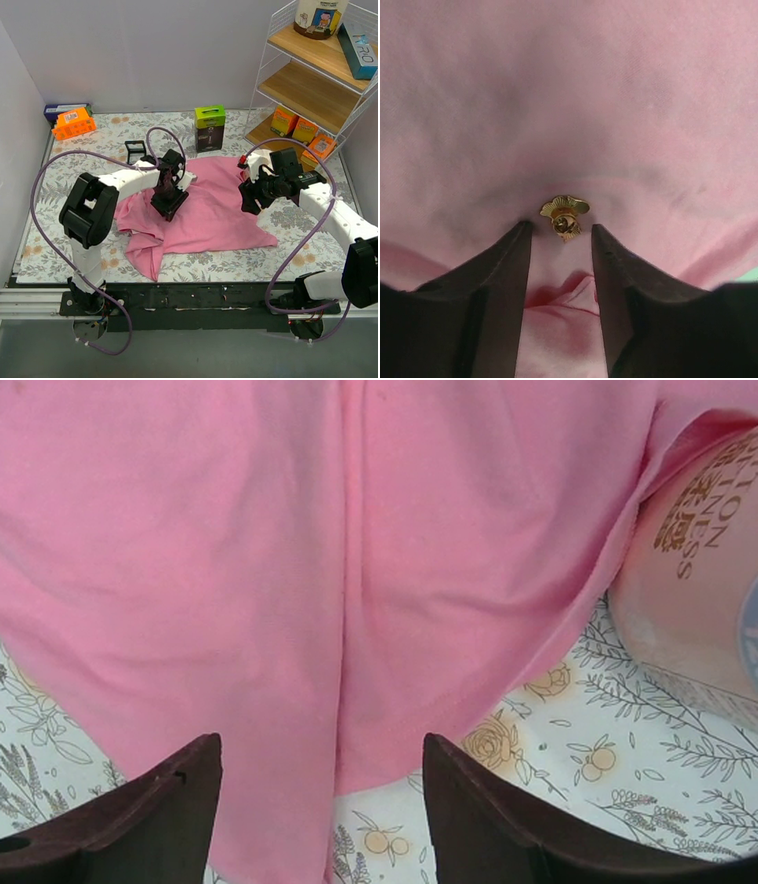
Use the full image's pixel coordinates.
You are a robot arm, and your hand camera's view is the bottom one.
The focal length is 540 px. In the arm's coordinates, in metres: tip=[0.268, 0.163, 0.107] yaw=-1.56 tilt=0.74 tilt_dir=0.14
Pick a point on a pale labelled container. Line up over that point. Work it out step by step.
Pale labelled container: pixel (698, 547)
Where the gripper would land: (346, 696)
Error right in the image ≈ 0.108 m
Error up in the image ≈ 0.056 m
Image right, in the arm's axes = (cos(yaw), sin(yaw)) = (cos(-1.56), sin(-1.56)) = (0.011, -1.000)
Image up, in the arm's axes = (-sin(yaw), cos(yaw)) = (1.000, 0.011)
Move = error right × image right + error up × image up = 0.108 × (0.011, -1.000) + 0.056 × (1.000, 0.011) = (0.057, -0.107) m
Goal = tip + move = (0.268, 0.163) + (0.057, -0.107) = (0.325, 0.056) m
Distance to move = √(0.057² + (-0.107)²) = 0.121 m
Lined up already (within 0.02 m)? 0.121 ≥ 0.02, so no
